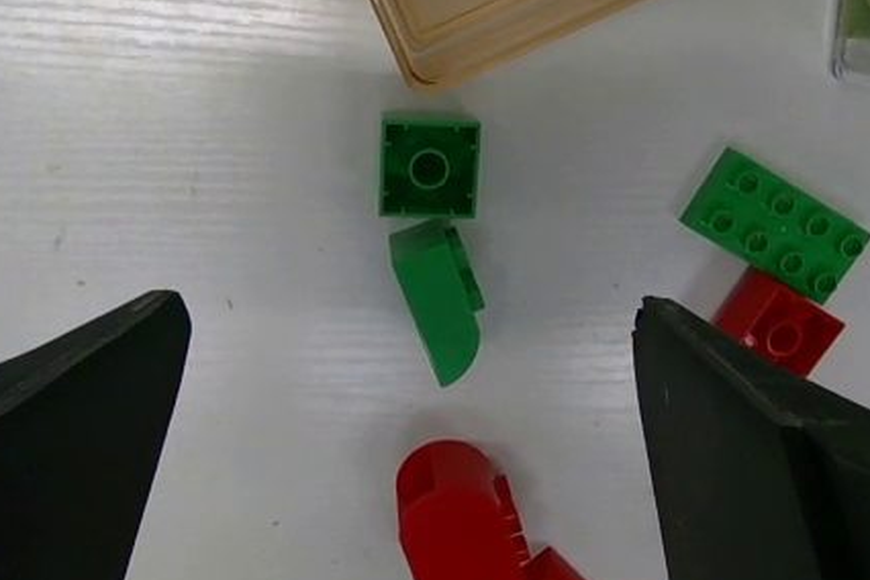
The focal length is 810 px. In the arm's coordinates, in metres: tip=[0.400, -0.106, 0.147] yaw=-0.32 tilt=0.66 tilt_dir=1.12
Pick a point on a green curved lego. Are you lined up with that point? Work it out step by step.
Green curved lego: at (431, 260)
Spot straight below the gripper: (377, 199)
Offset right in the image ≈ 0.016 m
Offset up in the image ≈ -0.018 m
Image right, in the arm's axes = (cos(yaw), sin(yaw)) = (cos(-0.32), sin(-0.32)) = (0.949, -0.315)
Image up, in the arm's axes = (-sin(yaw), cos(yaw)) = (0.315, 0.949)
Move = offset right × image right + offset up × image up = 0.016 × (0.949, -0.315) + (-0.018) × (0.315, 0.949) = (0.010, -0.022) m
Goal = tip + move = (0.400, -0.106) + (0.010, -0.022) = (0.410, -0.128) m
Length of the move = √(0.010² + (-0.022)²) = 0.024 m
Lined up (within 0.02 m)? 0.024 ≥ 0.02, so no
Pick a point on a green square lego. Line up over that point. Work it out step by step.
Green square lego: at (431, 152)
Spot straight below the gripper: (377, 199)
Offset right in the image ≈ 0.018 m
Offset up in the image ≈ 0.016 m
Image right, in the arm's axes = (cos(yaw), sin(yaw)) = (cos(-0.32), sin(-0.32)) = (0.949, -0.315)
Image up, in the arm's axes = (-sin(yaw), cos(yaw)) = (0.315, 0.949)
Move = offset right × image right + offset up × image up = 0.018 × (0.949, -0.315) + 0.016 × (0.315, 0.949) = (0.022, 0.010) m
Goal = tip + move = (0.400, -0.106) + (0.022, 0.010) = (0.422, -0.096) m
Length of the move = √(0.022² + 0.010²) = 0.024 m
Lined up to begin with (within 0.02 m)? 0.024 ≥ 0.02, so no
